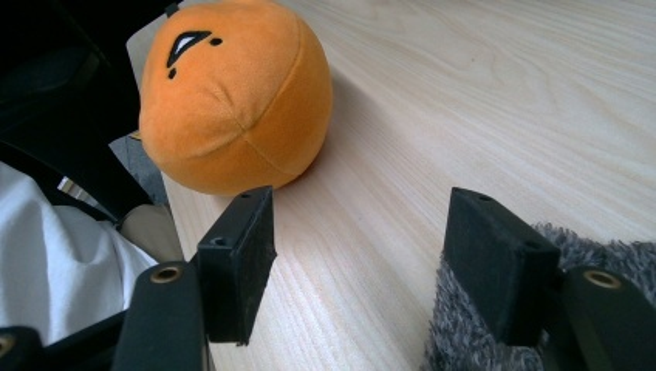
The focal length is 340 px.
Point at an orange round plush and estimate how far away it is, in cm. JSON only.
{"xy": [237, 88], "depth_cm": 15.6}
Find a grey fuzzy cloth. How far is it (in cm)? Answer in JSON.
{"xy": [463, 348], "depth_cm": 12.8}
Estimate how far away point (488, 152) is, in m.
0.190
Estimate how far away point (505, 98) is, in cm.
20.6
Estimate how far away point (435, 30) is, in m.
0.264
